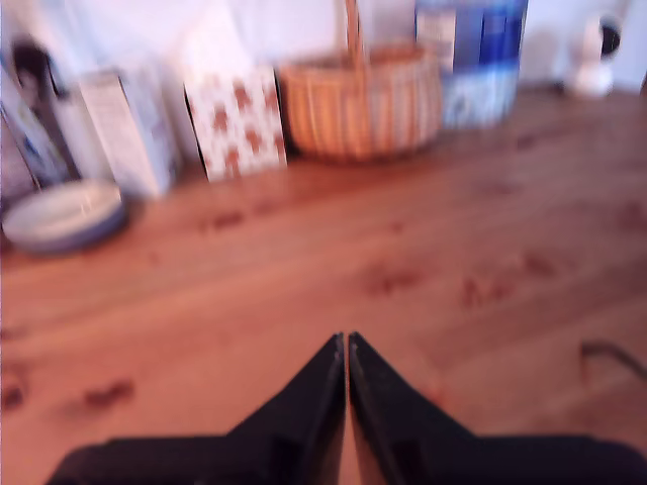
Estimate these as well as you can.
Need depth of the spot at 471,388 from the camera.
The camera is separated from the spot at 471,388 by 12.0 in.
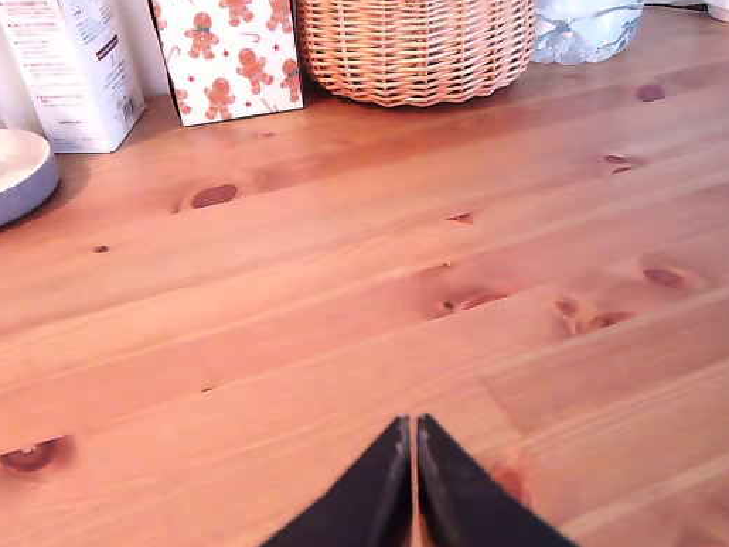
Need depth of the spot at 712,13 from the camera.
The camera is separated from the spot at 712,13 by 30.4 in.
